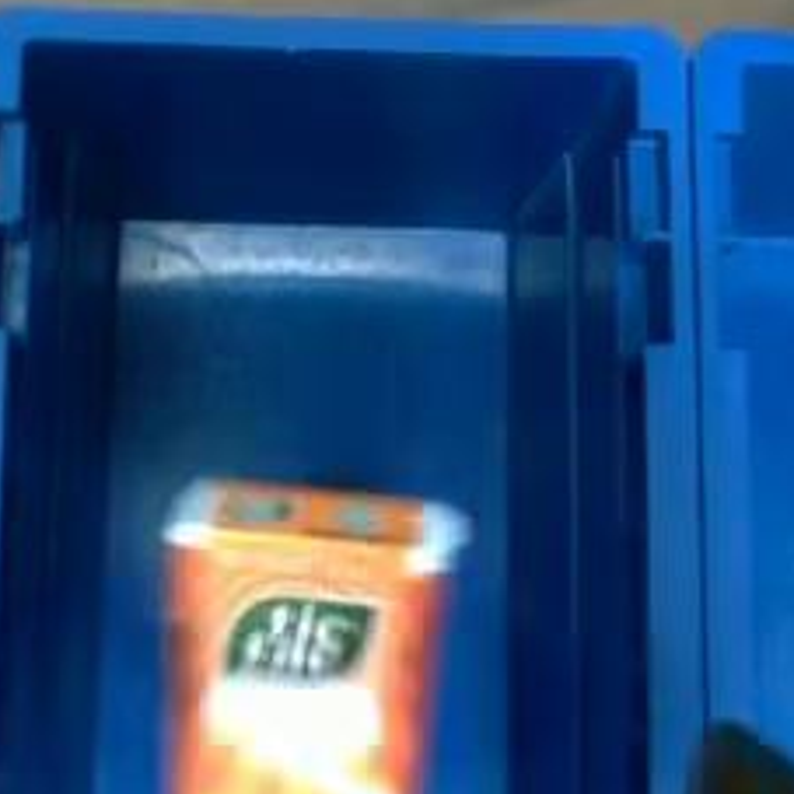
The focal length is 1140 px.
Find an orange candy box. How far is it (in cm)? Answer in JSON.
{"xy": [309, 718], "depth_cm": 17.6}
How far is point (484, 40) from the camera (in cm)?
15.7
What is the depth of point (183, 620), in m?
0.19
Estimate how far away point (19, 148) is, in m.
0.16
